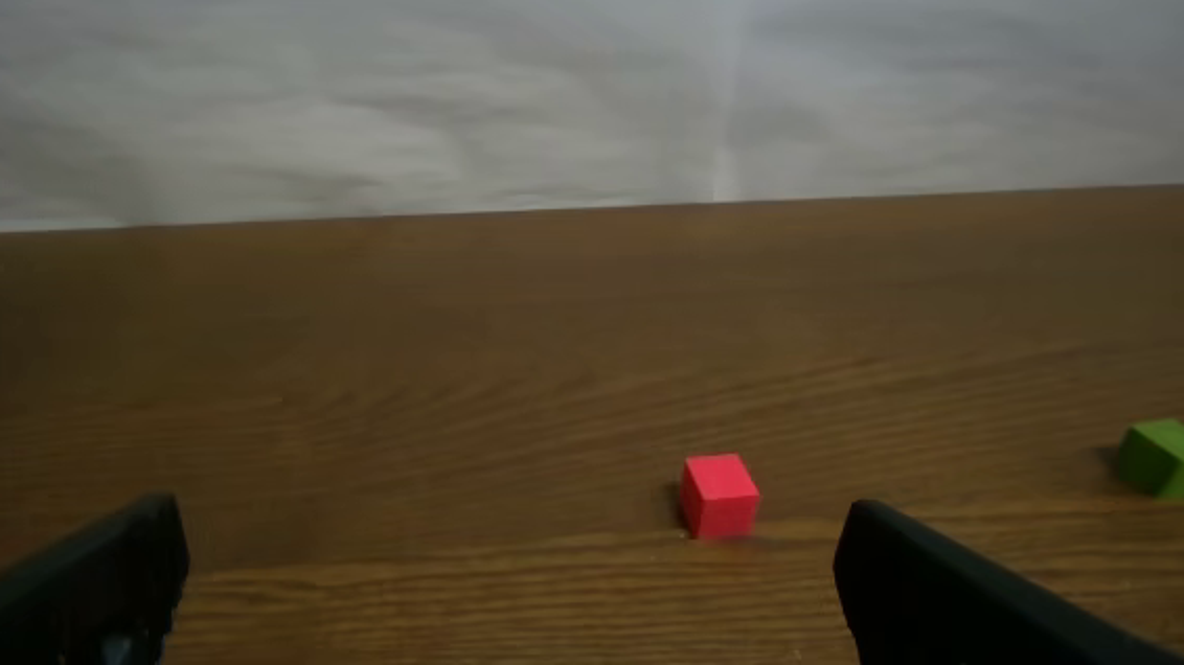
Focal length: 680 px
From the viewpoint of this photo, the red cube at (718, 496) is 298 mm away.
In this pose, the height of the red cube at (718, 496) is 25 mm.
